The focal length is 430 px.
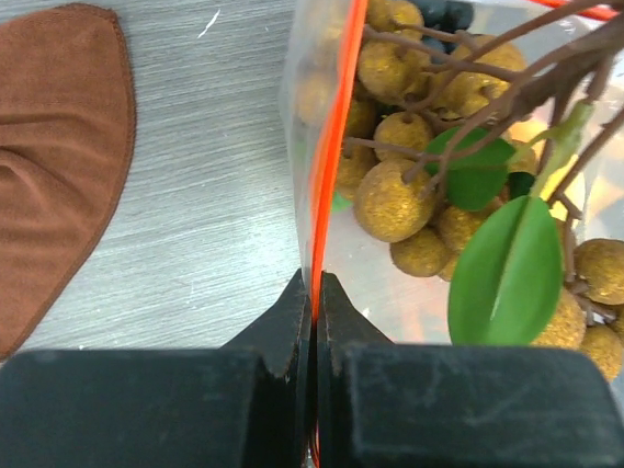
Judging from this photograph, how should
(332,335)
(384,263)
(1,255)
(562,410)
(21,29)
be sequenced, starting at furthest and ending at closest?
(384,263) > (1,255) > (21,29) > (332,335) > (562,410)

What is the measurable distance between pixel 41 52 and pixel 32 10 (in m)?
0.028

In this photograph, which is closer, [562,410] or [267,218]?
[562,410]

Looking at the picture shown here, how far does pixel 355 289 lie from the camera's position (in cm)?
38.6

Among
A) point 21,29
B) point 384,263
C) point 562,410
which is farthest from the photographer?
point 384,263

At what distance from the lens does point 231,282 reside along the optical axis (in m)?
0.359

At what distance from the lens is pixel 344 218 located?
1.209 ft

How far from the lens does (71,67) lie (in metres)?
0.296

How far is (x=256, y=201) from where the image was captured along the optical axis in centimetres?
34.9

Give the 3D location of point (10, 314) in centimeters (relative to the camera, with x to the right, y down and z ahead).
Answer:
(-22.6, 6.0, 32.4)

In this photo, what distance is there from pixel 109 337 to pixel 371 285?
0.732ft

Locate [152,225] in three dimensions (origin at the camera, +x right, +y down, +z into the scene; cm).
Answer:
(-12.3, -0.7, 33.5)

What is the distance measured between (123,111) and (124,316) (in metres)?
0.159

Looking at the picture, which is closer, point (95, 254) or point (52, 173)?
point (52, 173)

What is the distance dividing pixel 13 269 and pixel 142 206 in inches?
4.01

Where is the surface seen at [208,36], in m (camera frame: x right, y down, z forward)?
(-0.076, -0.146, 0.315)

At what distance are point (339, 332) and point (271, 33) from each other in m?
0.293

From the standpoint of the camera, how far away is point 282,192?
352 millimetres

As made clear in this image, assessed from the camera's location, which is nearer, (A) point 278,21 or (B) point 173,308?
(A) point 278,21

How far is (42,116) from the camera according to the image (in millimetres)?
297

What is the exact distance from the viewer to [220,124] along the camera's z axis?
0.330 meters

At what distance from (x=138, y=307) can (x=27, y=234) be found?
0.096m

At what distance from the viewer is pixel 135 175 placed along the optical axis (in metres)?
0.325
